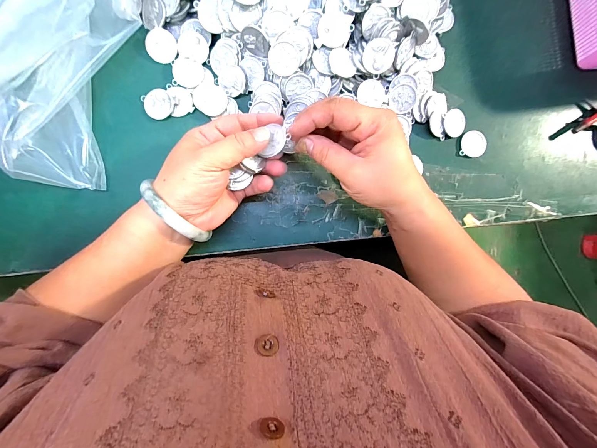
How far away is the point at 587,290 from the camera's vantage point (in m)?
1.224

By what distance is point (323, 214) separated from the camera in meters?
0.304

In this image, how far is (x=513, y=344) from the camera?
196 millimetres

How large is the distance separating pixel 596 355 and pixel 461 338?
137mm

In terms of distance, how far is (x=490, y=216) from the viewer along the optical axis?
32.4cm

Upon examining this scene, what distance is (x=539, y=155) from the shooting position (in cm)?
32.9

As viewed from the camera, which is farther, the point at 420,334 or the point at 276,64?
the point at 276,64

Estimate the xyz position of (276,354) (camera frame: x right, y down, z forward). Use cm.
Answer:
(-1.3, 7.9, 17.0)

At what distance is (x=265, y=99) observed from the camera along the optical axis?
0.935ft

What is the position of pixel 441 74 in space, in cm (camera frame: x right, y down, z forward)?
(15.8, -16.6, 31.1)

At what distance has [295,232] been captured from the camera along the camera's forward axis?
30.0 centimetres

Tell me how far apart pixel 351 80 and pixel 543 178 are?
10.00 inches

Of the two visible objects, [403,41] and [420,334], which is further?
[403,41]

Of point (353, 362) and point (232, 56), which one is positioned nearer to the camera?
point (353, 362)

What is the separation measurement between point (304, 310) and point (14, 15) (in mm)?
291

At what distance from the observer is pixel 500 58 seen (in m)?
0.322

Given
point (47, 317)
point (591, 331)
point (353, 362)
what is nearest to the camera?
point (353, 362)

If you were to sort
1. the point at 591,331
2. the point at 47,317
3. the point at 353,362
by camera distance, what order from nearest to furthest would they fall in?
the point at 353,362, the point at 47,317, the point at 591,331

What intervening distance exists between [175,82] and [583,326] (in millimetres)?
444

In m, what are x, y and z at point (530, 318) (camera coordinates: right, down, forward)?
(0.203, 0.083, 0.246)

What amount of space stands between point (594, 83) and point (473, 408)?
0.410 metres

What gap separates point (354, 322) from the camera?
0.188 meters
